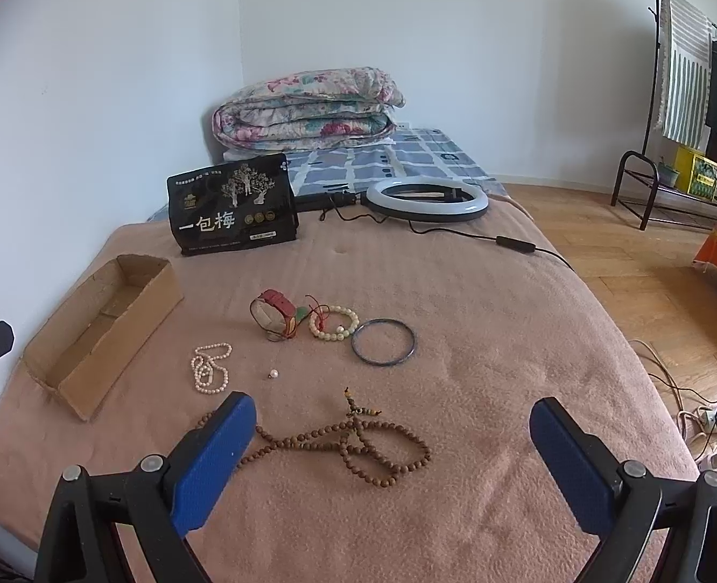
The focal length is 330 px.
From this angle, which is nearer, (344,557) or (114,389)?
(344,557)

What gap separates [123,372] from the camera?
34.4 cm

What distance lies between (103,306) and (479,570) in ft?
2.044

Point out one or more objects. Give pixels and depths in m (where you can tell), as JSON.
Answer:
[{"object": "single loose pearl", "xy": [273, 372], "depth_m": 0.334}, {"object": "dark bangle", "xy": [382, 343]}, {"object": "pink blanket", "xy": [441, 544], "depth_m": 0.190}, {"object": "pale bead bracelet", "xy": [334, 325]}, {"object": "black snack bag", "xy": [232, 206], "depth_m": 0.546}, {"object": "red-strapped watch", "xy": [273, 315]}]

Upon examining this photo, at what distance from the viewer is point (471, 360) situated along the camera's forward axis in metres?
0.336

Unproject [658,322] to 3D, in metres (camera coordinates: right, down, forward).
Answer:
(0.985, 0.098, 0.760)

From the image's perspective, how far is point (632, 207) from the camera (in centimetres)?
144.8

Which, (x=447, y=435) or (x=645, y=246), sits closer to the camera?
(x=447, y=435)

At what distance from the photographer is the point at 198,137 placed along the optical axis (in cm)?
108.6

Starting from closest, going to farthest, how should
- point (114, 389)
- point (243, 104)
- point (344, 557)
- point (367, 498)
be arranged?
1. point (344, 557)
2. point (367, 498)
3. point (114, 389)
4. point (243, 104)

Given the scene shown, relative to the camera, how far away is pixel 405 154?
1.089m

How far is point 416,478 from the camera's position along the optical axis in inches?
9.39

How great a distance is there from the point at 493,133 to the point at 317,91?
3.402 ft

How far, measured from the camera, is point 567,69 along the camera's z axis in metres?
1.266

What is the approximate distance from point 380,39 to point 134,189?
1.322 metres

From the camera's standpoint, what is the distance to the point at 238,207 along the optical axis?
0.547m

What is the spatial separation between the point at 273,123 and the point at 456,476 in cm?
128.1

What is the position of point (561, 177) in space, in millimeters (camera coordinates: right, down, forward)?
(1227, -713, 1668)
